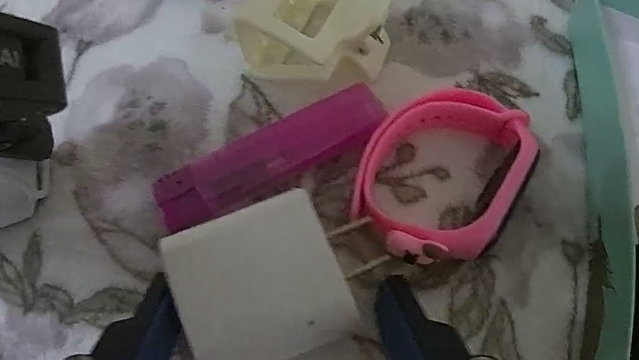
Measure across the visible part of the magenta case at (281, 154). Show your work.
Actual size ≈ 8.0 cm
Endpoints: (159, 211), (383, 108)
Size in pixels = √((383 − 159)² + (211 − 108)²) = 247 px
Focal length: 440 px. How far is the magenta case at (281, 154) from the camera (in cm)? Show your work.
Depth = focal length × actual size ÷ size in pixels = 440 × 8.0 ÷ 247 = 14.3 cm
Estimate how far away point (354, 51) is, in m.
0.14
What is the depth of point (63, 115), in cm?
16.7
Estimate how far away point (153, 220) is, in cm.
14.3
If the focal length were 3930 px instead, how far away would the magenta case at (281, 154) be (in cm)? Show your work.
Depth = focal length × actual size ÷ size in pixels = 3930 × 8.0 ÷ 247 = 127.3 cm
